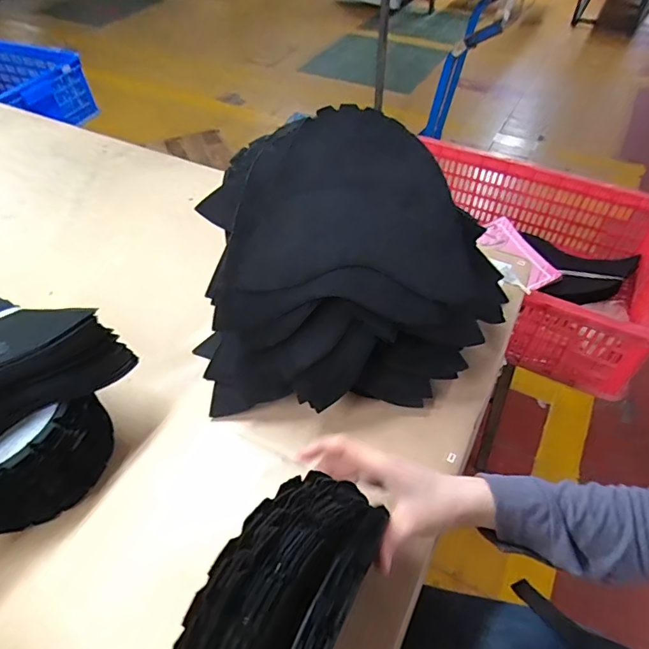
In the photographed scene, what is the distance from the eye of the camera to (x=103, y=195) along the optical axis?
859 mm

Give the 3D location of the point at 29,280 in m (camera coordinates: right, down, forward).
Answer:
(-0.456, -0.068, 0.734)

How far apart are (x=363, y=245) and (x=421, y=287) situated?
3.11 inches

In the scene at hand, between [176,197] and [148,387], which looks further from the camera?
[176,197]

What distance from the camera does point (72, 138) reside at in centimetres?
97.4

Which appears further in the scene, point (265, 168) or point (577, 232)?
point (577, 232)

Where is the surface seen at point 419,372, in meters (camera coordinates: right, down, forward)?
(0.110, 0.056, 0.548)

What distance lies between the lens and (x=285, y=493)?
0.984 feet

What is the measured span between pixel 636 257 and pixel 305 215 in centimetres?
87.5

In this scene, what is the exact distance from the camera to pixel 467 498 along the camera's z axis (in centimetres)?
39.9

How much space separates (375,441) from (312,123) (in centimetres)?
36.1

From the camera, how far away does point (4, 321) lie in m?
0.474

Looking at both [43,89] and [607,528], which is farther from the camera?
[43,89]

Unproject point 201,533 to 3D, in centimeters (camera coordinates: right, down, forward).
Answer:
(-12.7, 21.6, 49.1)

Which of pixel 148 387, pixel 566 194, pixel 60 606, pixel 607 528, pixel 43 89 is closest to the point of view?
pixel 607 528

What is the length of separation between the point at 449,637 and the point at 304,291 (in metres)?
0.413

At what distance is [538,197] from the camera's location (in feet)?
3.513

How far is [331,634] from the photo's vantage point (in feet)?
0.800

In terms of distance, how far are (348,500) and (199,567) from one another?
25.1cm

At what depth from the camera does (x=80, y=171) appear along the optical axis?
89.5 centimetres

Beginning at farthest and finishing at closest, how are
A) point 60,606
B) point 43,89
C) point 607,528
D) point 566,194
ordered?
point 43,89, point 566,194, point 60,606, point 607,528

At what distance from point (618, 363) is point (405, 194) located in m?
0.547

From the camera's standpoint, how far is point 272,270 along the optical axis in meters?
0.488
